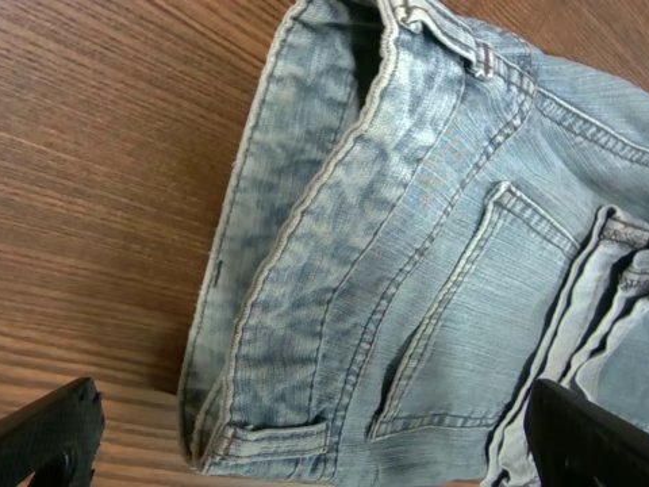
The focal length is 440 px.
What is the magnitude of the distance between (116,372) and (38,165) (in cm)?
8.5

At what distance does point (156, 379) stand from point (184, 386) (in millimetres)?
12

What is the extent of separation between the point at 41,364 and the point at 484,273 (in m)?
0.203

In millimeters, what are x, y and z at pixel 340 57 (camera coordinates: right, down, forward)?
(6, -71, 167)

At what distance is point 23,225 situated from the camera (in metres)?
0.144

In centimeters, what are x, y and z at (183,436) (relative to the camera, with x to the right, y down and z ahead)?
(-6.2, 8.5, 19.2)

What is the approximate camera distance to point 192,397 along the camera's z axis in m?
0.183

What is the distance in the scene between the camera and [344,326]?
194mm

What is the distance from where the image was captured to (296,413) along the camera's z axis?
19.3 centimetres

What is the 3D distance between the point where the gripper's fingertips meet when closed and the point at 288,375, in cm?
9.3

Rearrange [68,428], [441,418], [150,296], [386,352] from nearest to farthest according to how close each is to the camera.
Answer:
[68,428]
[150,296]
[386,352]
[441,418]

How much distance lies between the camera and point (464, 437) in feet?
0.856

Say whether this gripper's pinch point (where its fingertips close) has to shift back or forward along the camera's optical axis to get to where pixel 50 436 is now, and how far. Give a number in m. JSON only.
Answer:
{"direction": "back", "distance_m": 0.019}

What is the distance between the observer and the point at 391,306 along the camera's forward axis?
20.5 centimetres

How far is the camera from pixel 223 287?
0.584 ft

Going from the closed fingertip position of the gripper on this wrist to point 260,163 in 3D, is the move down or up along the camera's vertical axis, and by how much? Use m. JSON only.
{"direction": "up", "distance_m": 0.065}

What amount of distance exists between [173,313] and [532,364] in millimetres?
217

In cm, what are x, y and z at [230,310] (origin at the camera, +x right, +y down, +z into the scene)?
(-3.9, 2.8, 18.0)

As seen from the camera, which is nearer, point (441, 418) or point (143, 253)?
point (143, 253)

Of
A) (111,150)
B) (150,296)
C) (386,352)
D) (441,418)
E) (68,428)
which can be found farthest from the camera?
(441,418)

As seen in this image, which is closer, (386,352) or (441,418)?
(386,352)

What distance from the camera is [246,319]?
0.545ft

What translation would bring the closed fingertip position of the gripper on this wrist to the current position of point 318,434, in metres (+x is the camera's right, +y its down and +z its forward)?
(0.000, 0.055, 0.108)

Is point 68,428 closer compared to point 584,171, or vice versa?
point 68,428

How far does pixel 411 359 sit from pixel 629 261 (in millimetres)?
165

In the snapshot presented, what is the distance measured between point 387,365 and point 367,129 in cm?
11.8

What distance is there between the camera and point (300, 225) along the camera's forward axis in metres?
0.164
